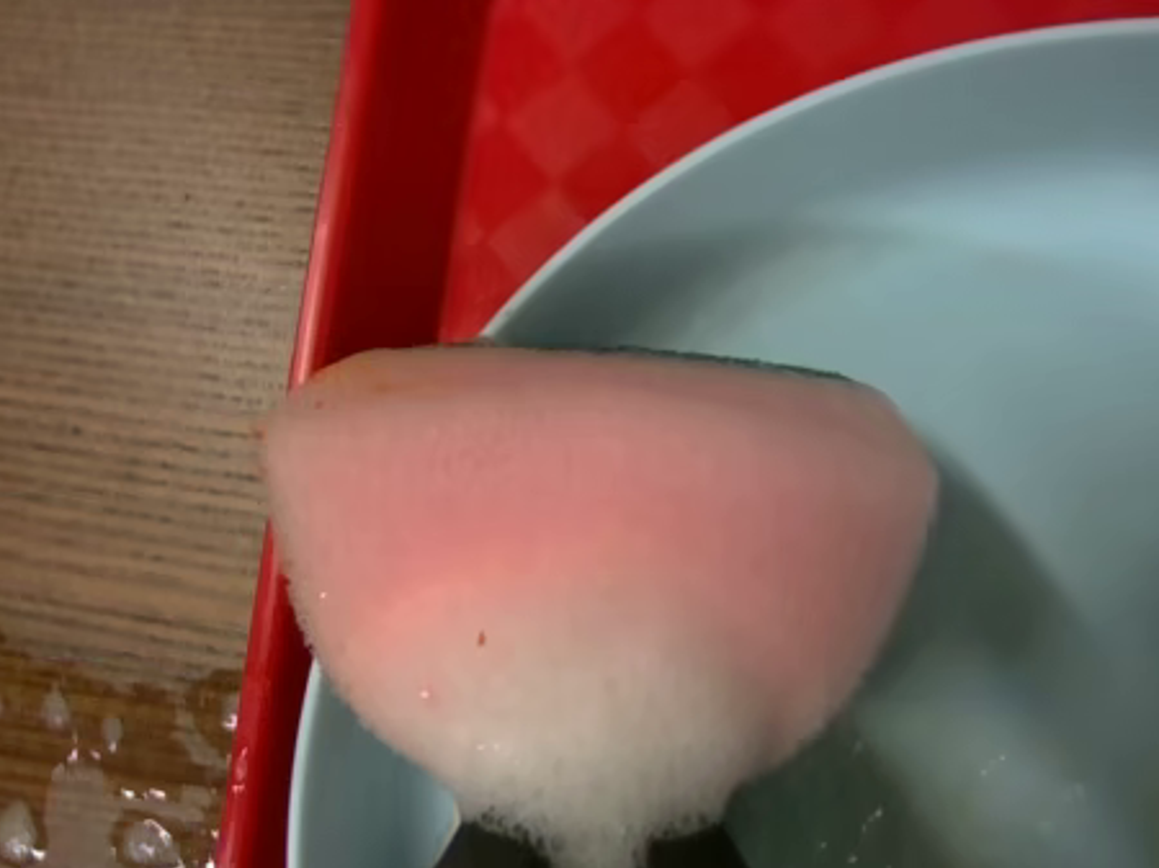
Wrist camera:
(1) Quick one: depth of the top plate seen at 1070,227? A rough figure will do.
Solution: 0.10 m
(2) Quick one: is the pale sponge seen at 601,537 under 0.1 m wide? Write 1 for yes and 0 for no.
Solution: 1
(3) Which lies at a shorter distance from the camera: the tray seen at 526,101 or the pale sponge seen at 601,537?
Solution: the pale sponge
